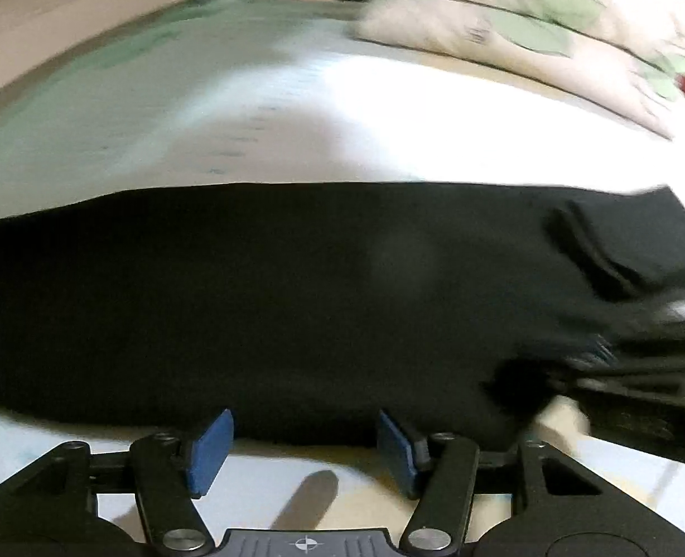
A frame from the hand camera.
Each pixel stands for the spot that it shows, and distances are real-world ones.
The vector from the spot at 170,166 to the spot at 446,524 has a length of 335 millimeters.
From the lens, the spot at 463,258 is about 259 millimeters away.
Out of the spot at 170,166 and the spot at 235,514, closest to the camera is the spot at 235,514.
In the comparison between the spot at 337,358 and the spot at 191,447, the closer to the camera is the spot at 191,447.
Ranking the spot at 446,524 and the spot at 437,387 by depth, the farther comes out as the spot at 437,387.
